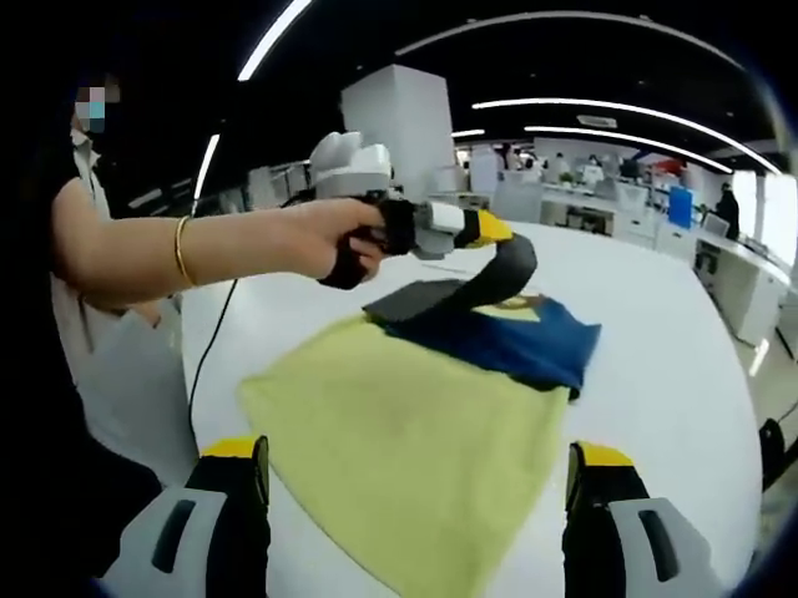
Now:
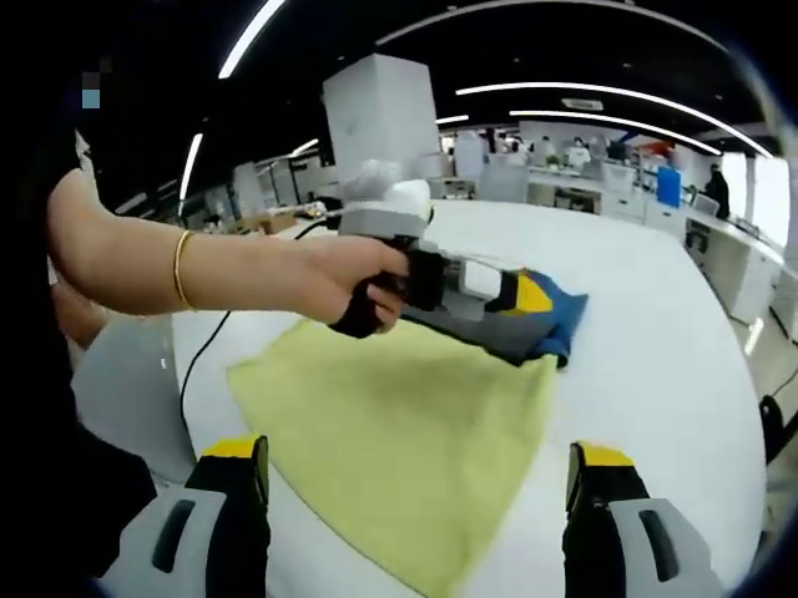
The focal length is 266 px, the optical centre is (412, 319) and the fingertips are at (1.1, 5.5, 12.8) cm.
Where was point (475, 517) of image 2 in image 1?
[482, 540]
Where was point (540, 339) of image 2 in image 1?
[553, 369]
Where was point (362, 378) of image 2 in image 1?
[371, 396]
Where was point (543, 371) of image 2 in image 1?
[554, 403]
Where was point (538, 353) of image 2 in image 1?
[550, 384]
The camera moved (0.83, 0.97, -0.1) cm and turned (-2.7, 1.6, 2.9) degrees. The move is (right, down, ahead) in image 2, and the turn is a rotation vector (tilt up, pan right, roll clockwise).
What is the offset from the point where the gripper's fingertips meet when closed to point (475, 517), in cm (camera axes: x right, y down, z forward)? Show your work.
Same point in image 1: (482, 540)
Lens distortion: too large to triangulate
Depth ~ 14.0 cm
Right of the camera ~ 4.3 cm
Down from the camera ~ 13.5 cm
Offset = (right, down, depth) - fingertips = (4.3, 13.5, 14.0) - (1.1, 5.5, 12.8) = (3.2, 8.0, 1.2) cm
Would closing now pinch that exact spot? no
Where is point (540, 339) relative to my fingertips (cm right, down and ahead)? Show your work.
Same point in image 1: (553, 369)
Lens distortion: large, but it mostly cancels out here
With the camera's turn undone = (553, 369) rotated by (2.7, -1.6, -2.9) degrees = (545, 349)
Disparity in y = 349 - 339 = 10 px
Pixels from centre = 349 - 319 = 30 px
Depth = (focal length * move down - pixels from centre * move ahead) / disparity = (266 * 0.97 - 30 * (-0.1)) / 10 = (258.02 - (-3)) / 10 = 261.02 / 10 = 26.1 cm
Right of the camera ~ 13.7 cm
Down from the camera ~ 2.1 cm
Offset = (right, down, depth) - fingertips = (13.7, 2.1, 26.1) - (1.1, 5.5, 12.8) = (12.6, -3.4, 13.3) cm
Would closing now pinch that exact spot? no
